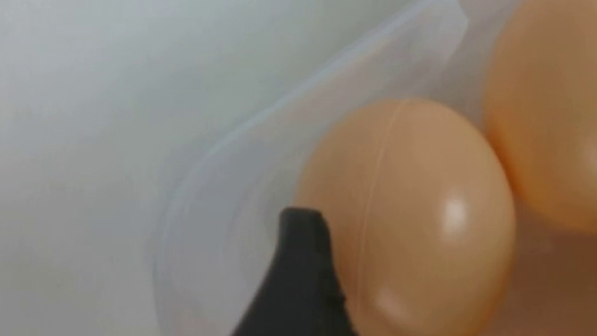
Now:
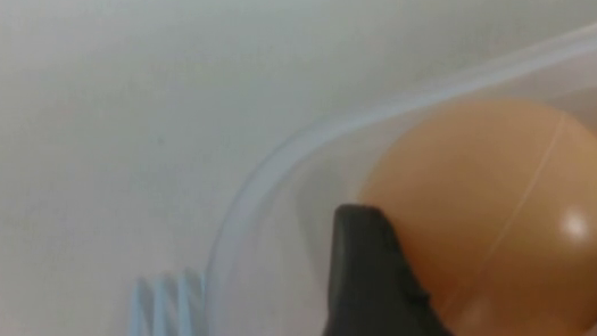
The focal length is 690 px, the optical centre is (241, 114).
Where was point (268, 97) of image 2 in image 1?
[155, 218]
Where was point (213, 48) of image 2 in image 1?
[98, 189]
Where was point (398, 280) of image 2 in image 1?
on the gripper
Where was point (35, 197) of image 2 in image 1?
out of view
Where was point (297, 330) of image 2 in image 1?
out of view
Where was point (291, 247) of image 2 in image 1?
out of view
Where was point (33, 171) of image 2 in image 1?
out of view
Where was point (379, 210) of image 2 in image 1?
on the gripper
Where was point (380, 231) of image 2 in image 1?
on the gripper
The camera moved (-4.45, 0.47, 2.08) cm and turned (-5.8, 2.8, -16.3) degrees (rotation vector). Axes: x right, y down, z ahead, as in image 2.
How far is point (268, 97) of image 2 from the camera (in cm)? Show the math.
Match in image 1: (155, 218)
Lens distortion: small
With the camera's turn undone = (155, 218) rotated by (5.8, -2.8, 16.3) degrees = (106, 116)
Disparity in x = 106 - 268 = -162 px
Pixels from centre = 106 - 241 = -135 px
Depth = (focal length · move right - pixels from centre · move ahead) / disparity = (690 · (-4.45) - (-135) · 2.08) / (-162) = (-3070.5 - (-280.8)) / (-162) = -2789.7 / (-162) = 17.2 cm
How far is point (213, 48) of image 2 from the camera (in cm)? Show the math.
Match in image 1: (98, 189)
Lens distortion: small
With the camera's turn undone = (98, 189) rotated by (5.8, -2.8, 16.3) degrees = (58, 72)
Disparity in x = 58 - 213 = -155 px
Pixels from centre = 58 - 241 = -183 px
Depth = (focal length · move right - pixels from centre · move ahead) / disparity = (690 · (-4.45) - (-183) · 2.08) / (-155) = (-3070.5 - (-380.64)) / (-155) = -2689.86 / (-155) = 17.4 cm
